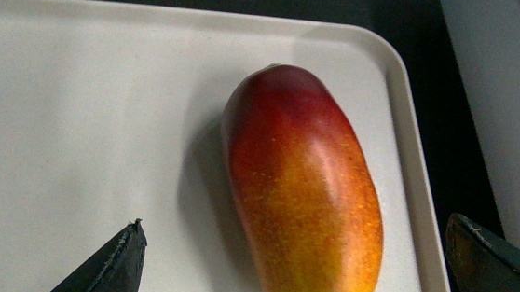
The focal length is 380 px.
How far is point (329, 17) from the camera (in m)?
0.242
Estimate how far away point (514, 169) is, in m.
0.188
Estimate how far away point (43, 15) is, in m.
0.206
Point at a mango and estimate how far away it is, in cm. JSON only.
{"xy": [304, 200], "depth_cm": 13.3}
